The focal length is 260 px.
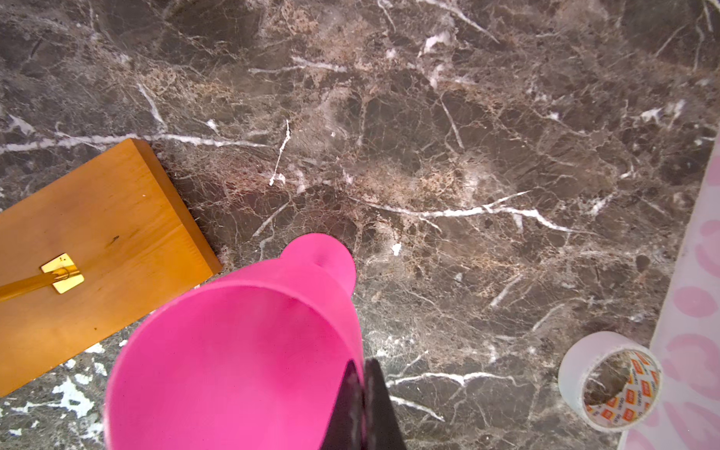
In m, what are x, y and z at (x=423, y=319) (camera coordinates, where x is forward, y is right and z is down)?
(0.258, 0.063, 0.089)

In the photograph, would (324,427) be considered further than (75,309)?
No

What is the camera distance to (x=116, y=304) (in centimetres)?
21.9

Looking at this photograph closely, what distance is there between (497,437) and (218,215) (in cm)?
36.1

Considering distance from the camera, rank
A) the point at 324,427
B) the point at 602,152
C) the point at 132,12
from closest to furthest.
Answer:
the point at 324,427 < the point at 132,12 < the point at 602,152

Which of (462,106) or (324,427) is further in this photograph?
(462,106)

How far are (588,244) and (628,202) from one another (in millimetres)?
54

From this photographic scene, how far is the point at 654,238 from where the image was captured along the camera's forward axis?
0.861 ft

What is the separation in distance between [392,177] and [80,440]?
0.386 meters

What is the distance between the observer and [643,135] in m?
0.248

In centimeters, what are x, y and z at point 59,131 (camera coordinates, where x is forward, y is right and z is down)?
(21.8, -25.2, -7.3)

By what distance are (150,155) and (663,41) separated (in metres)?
0.464

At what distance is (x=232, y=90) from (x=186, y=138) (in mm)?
55

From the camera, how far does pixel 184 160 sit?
22.7 cm

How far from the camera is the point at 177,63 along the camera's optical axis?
8.55 inches

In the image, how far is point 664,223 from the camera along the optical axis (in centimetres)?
26.1

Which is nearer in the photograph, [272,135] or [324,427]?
[324,427]

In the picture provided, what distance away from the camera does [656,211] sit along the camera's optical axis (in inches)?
10.19

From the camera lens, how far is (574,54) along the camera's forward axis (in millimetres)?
235

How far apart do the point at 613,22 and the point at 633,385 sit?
34.0 centimetres

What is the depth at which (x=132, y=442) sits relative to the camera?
3.23 inches

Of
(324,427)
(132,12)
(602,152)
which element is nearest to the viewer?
(324,427)

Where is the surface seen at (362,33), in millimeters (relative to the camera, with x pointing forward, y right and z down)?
(223, 2, -153)
